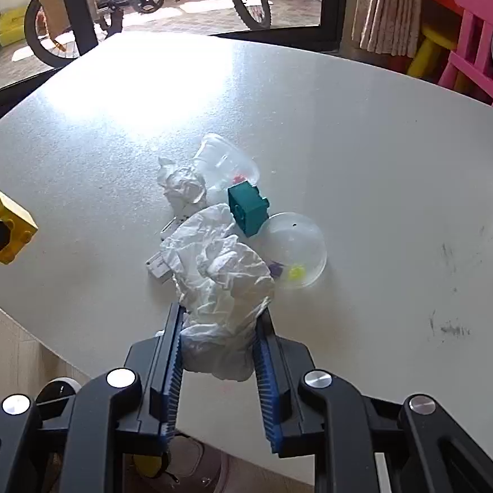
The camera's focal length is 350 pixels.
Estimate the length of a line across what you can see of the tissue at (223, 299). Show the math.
Actual size ≈ 6.4 cm
Edges: (206, 208), (239, 380)
Size in pixels = √((239 − 206)² + (380 − 208)²) = 175 px
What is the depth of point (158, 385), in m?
0.078
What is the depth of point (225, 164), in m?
0.288
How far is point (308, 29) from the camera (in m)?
1.355
